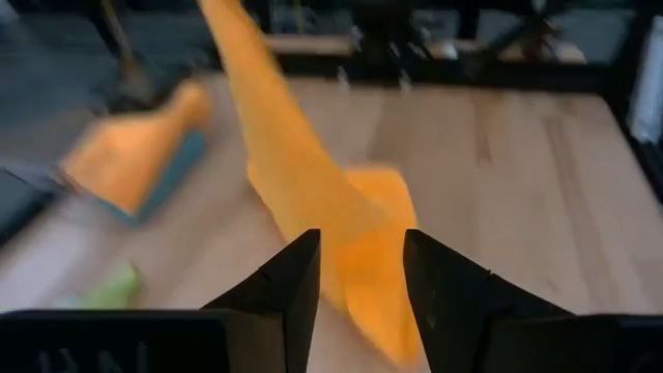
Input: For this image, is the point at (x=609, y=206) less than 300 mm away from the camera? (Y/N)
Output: N
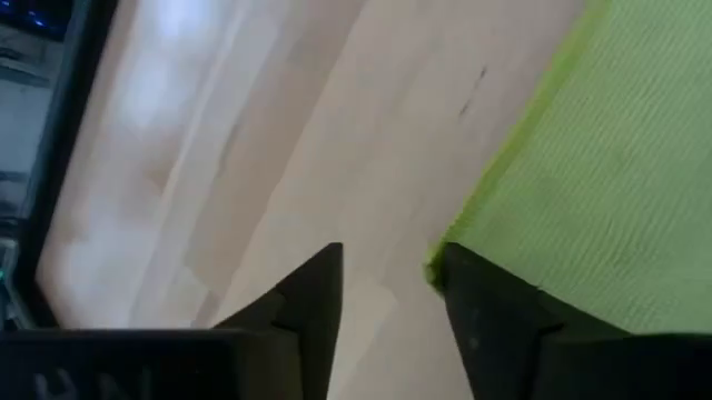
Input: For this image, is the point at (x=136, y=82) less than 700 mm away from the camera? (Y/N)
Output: Y
